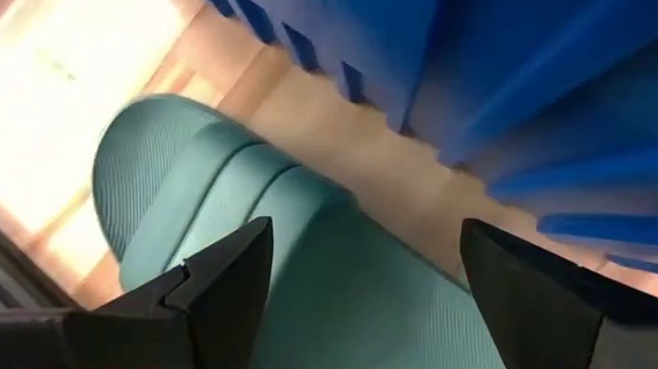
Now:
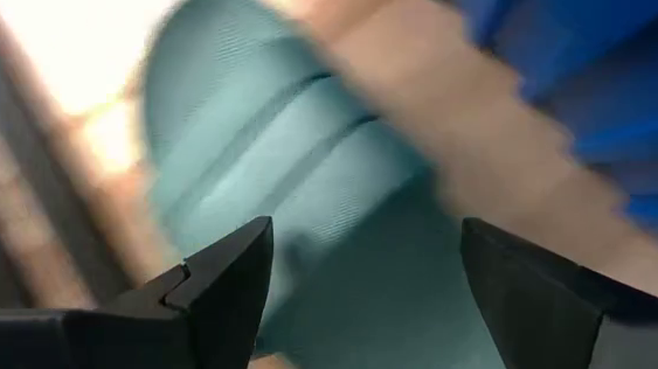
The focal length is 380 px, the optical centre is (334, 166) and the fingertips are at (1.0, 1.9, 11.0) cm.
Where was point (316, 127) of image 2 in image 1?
[251, 185]
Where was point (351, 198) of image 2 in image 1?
[287, 226]
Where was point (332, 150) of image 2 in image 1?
[263, 195]
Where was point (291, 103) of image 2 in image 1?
[227, 171]
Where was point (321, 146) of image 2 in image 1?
[258, 195]
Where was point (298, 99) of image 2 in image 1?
[232, 167]
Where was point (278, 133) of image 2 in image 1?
[219, 198]
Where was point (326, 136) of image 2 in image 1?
[260, 189]
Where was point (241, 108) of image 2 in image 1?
[188, 187]
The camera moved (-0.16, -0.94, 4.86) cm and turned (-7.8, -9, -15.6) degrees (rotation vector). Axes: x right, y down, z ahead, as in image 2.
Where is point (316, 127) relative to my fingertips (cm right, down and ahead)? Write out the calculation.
In image 1: (251, 185)
Lens distortion: small
With the camera's turn undone = (251, 185) rotated by (7.8, 9, 15.6) degrees = (316, 119)
Parallax in y = 119 - 127 = -8 px, too small to triangulate
Depth: about 11.5 cm
Right of the camera = (x - centre x) * depth / focal length = (316 - 334) * 11.5 / 380 = -0.5 cm
Down from the camera = (y - centre y) * depth / focal length = (127 - 166) * 11.5 / 380 = -1.2 cm
From the fingertips = (right, down, depth) - fingertips = (-0.5, -1.2, 11.5) - (1.0, 1.9, 11.0) = (-1.5, -3.1, 0.5) cm
Is that point where the fingertips would close? no
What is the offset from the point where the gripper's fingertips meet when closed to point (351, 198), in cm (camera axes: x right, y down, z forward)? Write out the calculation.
In image 1: (287, 226)
Lens distortion: small
With the camera's turn undone = (287, 226) rotated by (7.8, 9, 15.6) degrees = (339, 167)
Parallax in y = 167 - 198 = -31 px
Pixels from centre = 167 - 166 = 1 px
Depth = (focal length * move down - pixels from centre * move ahead) / parallax = (380 * (-0.94) - 1 * 4.86) / (-31) = (-357.2 - 4.86) / (-31) = -362.06 / (-31) = 11.7 cm
Right of the camera = (x - centre x) * depth / focal length = (351 - 334) * 11.7 / 380 = 0.5 cm
Down from the camera = (y - centre y) * depth / focal length = (198 - 166) * 11.7 / 380 = 1.0 cm
From the fingertips = (right, down, depth) - fingertips = (0.5, 1.0, 11.7) - (1.0, 1.9, 11.0) = (-0.5, -0.9, 0.7) cm
Is that point where the fingertips would close? maybe
